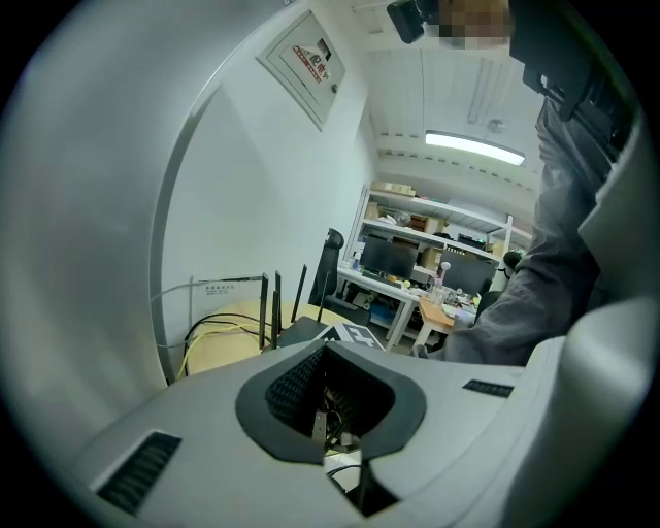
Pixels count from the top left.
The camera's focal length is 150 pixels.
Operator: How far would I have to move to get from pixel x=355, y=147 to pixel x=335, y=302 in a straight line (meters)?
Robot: about 1.68 m
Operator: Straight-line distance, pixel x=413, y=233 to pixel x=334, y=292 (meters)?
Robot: about 1.27 m
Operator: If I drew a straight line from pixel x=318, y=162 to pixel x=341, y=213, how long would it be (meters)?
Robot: about 1.01 m
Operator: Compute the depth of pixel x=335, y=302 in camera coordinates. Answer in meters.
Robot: about 1.08 m
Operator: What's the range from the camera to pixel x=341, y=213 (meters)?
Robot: about 1.74 m
